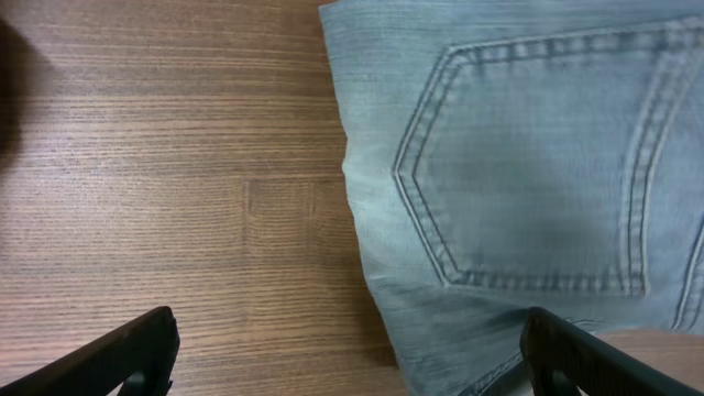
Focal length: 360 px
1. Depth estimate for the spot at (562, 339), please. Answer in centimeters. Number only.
7.8
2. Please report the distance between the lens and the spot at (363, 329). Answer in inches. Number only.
8.7
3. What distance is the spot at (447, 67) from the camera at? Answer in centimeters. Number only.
21.6
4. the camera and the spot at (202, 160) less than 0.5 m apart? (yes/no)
Yes.
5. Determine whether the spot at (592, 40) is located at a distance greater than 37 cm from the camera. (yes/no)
No.
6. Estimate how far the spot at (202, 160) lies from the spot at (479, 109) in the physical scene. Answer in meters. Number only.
0.165
